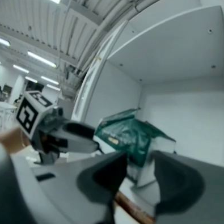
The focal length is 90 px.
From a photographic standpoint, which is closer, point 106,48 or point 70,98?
point 106,48

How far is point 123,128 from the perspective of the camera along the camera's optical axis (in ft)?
0.473

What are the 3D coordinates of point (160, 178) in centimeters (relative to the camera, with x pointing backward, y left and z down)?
(-7.9, -5.3, 8.5)

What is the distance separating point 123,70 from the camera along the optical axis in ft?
1.181

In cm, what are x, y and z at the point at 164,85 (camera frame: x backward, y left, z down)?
(-32.5, -22.9, -12.4)

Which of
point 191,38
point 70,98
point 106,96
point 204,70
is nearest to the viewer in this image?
point 191,38

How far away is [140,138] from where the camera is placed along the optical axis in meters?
0.113

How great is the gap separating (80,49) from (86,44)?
366mm

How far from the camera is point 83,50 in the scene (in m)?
2.184

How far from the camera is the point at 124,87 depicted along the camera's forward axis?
1.272ft

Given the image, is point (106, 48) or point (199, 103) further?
point (106, 48)

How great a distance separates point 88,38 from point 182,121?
7.975 feet

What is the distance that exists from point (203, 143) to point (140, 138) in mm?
239

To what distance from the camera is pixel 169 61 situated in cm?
20.4

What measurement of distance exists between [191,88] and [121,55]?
29.4 cm

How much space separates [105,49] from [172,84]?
349 mm

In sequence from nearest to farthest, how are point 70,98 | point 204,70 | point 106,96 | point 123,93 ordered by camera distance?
point 204,70
point 106,96
point 123,93
point 70,98

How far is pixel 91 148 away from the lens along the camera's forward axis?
173 mm

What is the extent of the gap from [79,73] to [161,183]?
10.915 ft

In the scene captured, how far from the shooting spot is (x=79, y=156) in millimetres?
577

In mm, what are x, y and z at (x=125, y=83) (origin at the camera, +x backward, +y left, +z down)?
(-388, -57, -136)

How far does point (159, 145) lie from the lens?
108 mm
